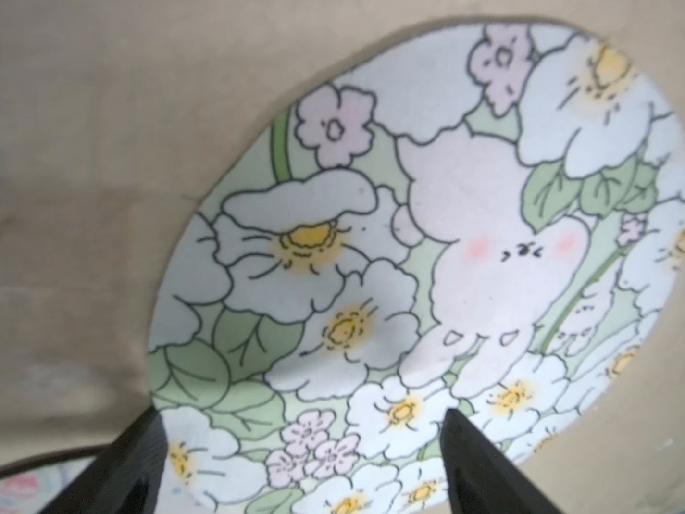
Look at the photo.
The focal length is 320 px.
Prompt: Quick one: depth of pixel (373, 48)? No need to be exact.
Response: about 0.06 m

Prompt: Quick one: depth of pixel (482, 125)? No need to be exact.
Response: about 0.08 m

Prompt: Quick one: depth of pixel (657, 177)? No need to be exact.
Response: about 0.10 m

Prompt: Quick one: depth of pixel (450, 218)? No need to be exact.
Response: about 0.08 m

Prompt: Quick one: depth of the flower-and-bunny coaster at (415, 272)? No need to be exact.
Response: about 0.09 m

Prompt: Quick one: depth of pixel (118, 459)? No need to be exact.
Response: about 0.07 m

